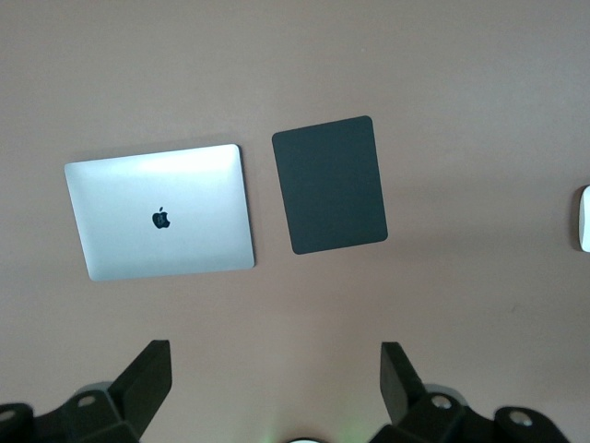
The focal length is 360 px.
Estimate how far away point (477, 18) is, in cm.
53.7
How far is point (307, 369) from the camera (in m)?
0.668
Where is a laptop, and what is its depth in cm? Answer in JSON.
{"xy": [162, 212], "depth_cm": 61.2}
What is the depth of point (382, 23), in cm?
54.5
